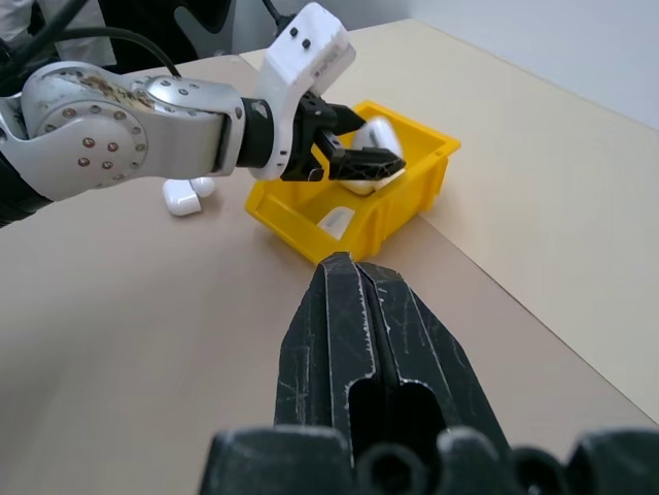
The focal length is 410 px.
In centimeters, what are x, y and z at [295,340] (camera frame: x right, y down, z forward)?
(-0.5, 1.5, 6.6)

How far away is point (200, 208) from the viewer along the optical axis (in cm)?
40.9

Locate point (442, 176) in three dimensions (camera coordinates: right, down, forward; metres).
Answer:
(0.115, -0.069, 0.398)

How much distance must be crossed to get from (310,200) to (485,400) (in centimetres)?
36.7

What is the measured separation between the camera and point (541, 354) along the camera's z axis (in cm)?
30.9

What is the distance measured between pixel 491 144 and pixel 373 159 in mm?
269

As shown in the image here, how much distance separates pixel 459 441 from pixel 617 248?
431 millimetres

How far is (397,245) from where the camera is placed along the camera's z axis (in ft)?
1.267

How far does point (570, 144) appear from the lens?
0.518m

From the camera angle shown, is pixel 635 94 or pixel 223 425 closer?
pixel 223 425

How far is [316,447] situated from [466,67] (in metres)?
0.757

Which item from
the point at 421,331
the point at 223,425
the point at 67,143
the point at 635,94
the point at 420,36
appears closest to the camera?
the point at 421,331

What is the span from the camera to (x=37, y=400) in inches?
11.03

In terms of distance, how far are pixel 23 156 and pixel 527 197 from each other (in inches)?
17.48

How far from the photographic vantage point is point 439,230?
0.402m

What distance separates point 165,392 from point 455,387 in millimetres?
274

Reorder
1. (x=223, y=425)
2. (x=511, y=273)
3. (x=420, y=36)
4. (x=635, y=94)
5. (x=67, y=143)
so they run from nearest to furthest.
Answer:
(x=67, y=143) < (x=223, y=425) < (x=511, y=273) < (x=635, y=94) < (x=420, y=36)

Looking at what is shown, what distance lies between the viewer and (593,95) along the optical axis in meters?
0.575

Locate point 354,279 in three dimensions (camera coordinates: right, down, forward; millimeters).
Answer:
(6, 6, 76)

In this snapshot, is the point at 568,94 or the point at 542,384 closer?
the point at 542,384

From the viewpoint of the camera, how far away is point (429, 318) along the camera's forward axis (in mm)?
70

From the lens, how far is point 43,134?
0.206 metres
